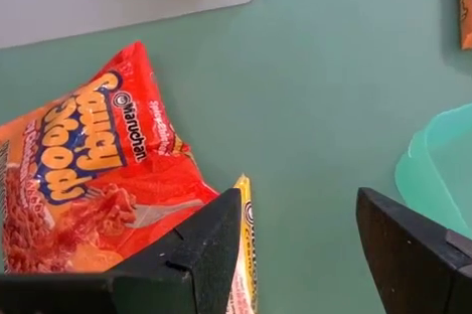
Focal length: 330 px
left or right from the gripper to the orange-red packet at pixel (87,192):
Left.
forward gap from the gripper tips along the gripper's axis to the orange-red packet:
5.3 cm.
